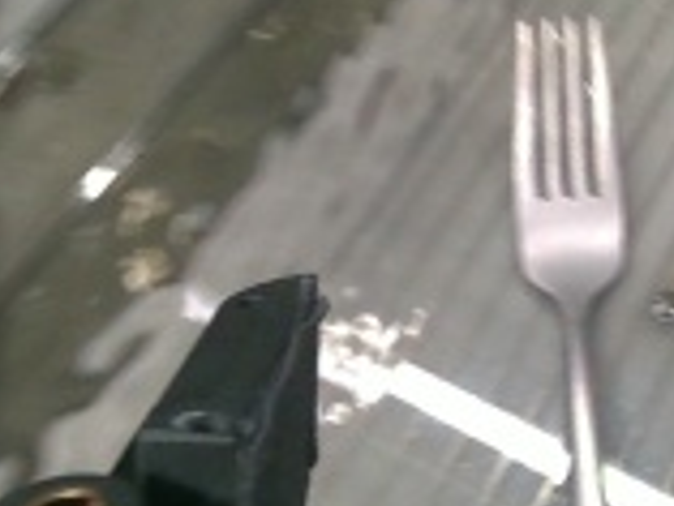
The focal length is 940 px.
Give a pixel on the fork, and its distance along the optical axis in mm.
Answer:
[573, 280], 203 mm

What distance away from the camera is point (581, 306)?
0.200m

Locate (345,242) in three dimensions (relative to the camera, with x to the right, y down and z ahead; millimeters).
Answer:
(3, -2, 222)

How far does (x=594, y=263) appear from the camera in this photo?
0.204m

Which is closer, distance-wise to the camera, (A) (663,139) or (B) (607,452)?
(B) (607,452)

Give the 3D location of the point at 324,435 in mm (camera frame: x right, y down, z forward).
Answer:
(-2, 39, 199)

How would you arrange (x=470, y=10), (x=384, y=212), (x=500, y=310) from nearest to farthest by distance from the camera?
(x=500, y=310) < (x=384, y=212) < (x=470, y=10)

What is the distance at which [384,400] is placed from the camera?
0.199 m

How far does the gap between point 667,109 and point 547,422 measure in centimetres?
8.6

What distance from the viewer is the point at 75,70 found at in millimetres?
180

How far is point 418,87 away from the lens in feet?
0.791

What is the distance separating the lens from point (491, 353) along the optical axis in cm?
20.0

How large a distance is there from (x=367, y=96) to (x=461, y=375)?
82mm

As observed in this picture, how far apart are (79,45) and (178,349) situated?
0.241ft

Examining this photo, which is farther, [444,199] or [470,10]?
[470,10]

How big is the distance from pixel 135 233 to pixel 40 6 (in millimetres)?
115

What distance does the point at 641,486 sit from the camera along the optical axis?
178 mm

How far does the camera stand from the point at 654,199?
0.211 metres
